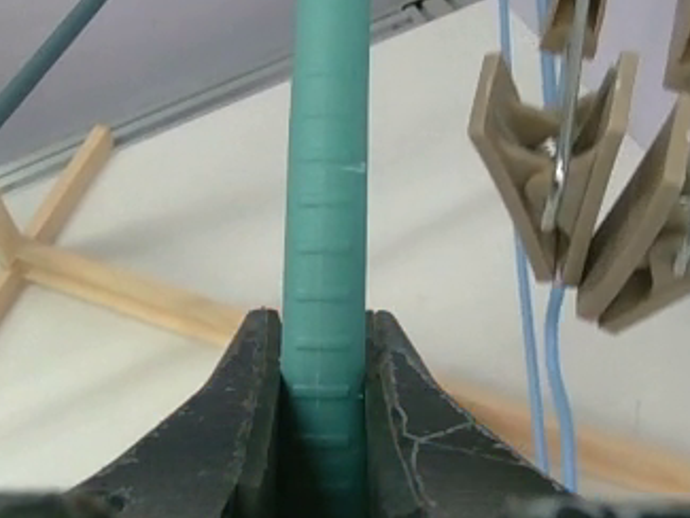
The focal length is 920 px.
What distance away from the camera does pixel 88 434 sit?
64.1cm

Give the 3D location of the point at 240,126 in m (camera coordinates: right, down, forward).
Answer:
(-0.089, -0.114, 0.783)

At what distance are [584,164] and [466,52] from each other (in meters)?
0.666

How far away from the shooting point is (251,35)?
2.811ft

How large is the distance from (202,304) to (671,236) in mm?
535

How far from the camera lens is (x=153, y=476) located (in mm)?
82

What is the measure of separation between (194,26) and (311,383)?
0.746 metres

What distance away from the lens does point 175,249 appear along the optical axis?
2.365ft

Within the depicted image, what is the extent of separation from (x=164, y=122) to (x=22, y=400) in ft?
0.920

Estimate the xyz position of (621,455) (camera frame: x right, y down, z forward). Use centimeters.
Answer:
(17.8, 12.6, 59.8)

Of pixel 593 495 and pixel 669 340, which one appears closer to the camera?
pixel 593 495

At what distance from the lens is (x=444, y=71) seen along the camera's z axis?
81.2cm

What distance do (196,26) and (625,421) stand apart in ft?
1.610

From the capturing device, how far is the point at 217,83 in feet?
2.799

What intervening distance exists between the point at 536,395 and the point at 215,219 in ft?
0.935

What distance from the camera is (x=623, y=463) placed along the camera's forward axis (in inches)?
23.50

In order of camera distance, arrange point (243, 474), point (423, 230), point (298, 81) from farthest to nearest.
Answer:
point (423, 230)
point (298, 81)
point (243, 474)

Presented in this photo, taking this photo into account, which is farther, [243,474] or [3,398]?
[3,398]

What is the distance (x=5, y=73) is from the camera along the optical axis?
0.749 metres

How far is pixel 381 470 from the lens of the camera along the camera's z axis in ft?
0.290

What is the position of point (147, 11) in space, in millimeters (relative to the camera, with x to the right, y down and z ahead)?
(-168, -211, 773)

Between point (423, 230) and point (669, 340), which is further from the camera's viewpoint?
point (423, 230)

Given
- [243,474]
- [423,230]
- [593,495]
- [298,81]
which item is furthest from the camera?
[423,230]
